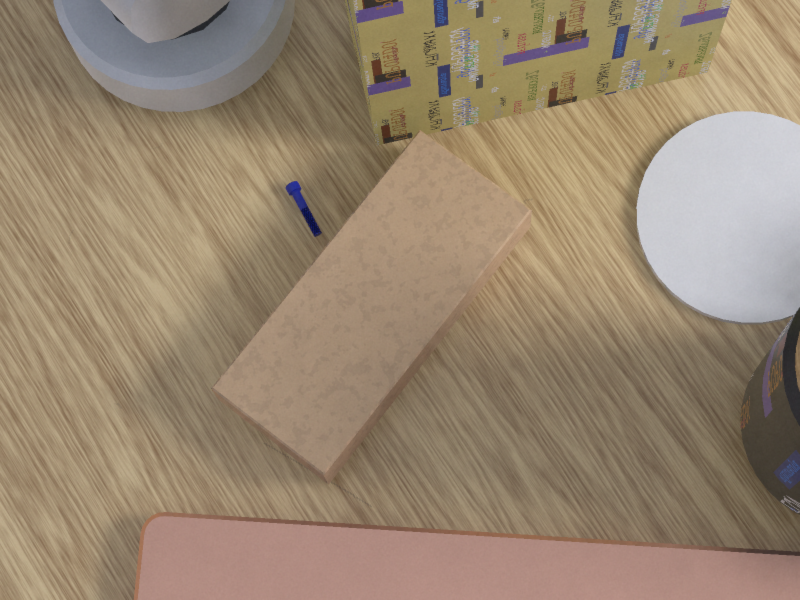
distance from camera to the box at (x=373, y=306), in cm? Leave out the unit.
74.9
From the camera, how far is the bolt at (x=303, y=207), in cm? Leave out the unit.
78.3
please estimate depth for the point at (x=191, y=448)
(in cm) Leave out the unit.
76.4
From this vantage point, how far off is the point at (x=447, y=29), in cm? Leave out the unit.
68.6
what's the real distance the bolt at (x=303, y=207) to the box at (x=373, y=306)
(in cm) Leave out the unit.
6.3
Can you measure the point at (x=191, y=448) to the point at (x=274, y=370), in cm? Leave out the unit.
5.4
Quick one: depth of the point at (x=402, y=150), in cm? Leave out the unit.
79.3
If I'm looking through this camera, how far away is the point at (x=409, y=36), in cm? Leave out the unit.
68.5
